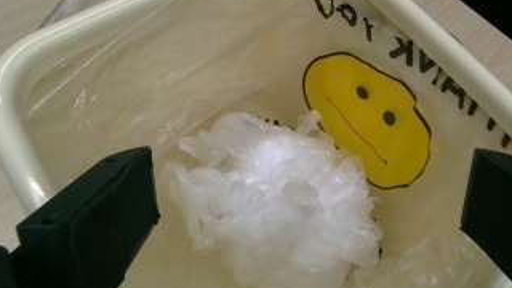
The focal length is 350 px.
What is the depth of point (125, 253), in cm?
7.7
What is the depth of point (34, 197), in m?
0.093
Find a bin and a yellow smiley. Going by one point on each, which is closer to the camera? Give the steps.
Bin: pixel (4, 106), depth ≈ 10.0 cm
Yellow smiley: pixel (367, 119), depth ≈ 19.7 cm
Comparison: 10.0 < 19.7
Closer to the camera: bin
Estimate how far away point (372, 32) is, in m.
0.166
